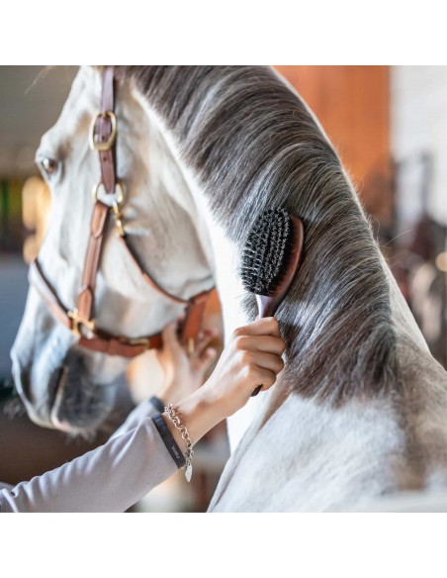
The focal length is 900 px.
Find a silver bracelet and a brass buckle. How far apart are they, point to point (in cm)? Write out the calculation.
Silver bracelet: at (185, 438), depth ~ 102.5 cm
Brass buckle: at (112, 134), depth ~ 123.7 cm
Difference across the image ~ 40.0 cm
Depth difference = 123.7 - 102.5 = 21.2 cm
Straight-line distance = sqrt(difference across the image**2 + depth difference**2) = sqrt(40.0**2 + 21.2**2) = 45.3 cm
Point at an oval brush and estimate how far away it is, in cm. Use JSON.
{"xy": [272, 260], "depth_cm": 100.1}
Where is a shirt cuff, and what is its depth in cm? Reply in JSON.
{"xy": [169, 440], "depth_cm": 102.1}
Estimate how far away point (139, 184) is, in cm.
124.4
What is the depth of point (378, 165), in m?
1.318
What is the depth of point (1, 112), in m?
1.289
